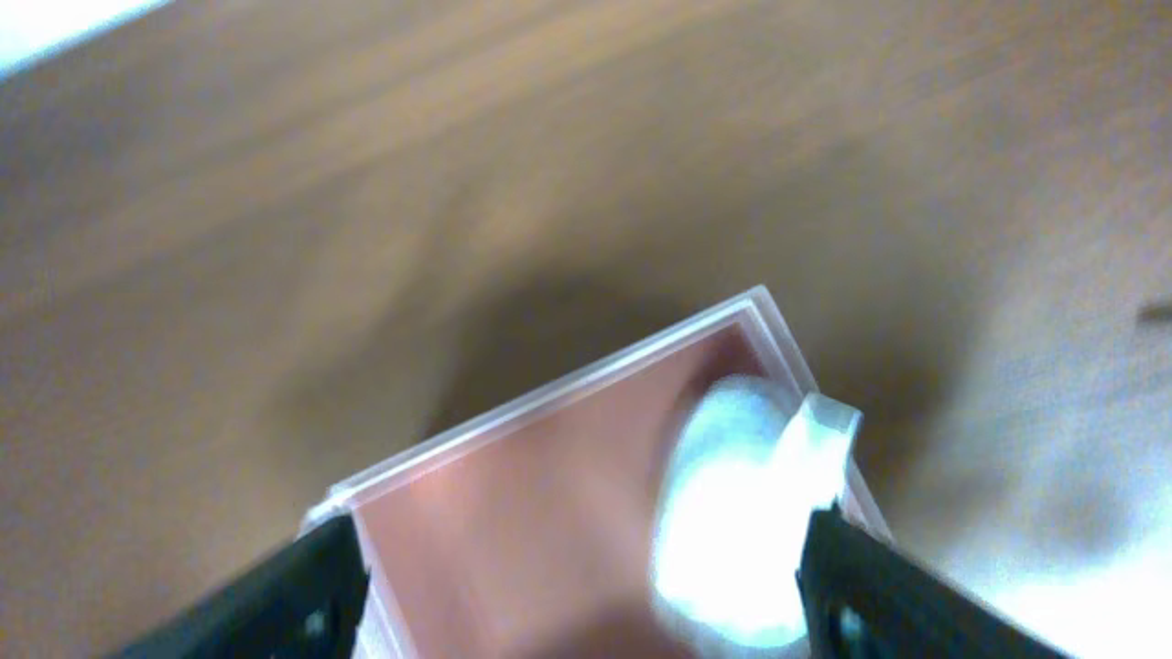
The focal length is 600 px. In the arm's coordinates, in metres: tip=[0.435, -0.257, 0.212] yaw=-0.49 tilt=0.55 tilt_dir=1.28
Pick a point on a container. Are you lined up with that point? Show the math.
Container: pixel (502, 513)
Where the gripper would land: (636, 431)
Offset right in the image ≈ -0.071 m
Offset up in the image ≈ -0.045 m
Image right, in the arm's axes = (cos(yaw), sin(yaw)) = (cos(-0.49), sin(-0.49)) = (0.882, -0.471)
Image up, in the arm's axes = (-sin(yaw), cos(yaw)) = (0.471, 0.882)
Move = offset right × image right + offset up × image up = -0.071 × (0.882, -0.471) + (-0.045) × (0.471, 0.882) = (-0.084, -0.006) m
Goal = tip + move = (0.435, -0.257) + (-0.084, -0.006) = (0.351, -0.263) m
Distance to move = √((-0.084)² + (-0.006)²) = 0.084 m
Lined up (within 0.02 m)? 0.084 ≥ 0.02, so no
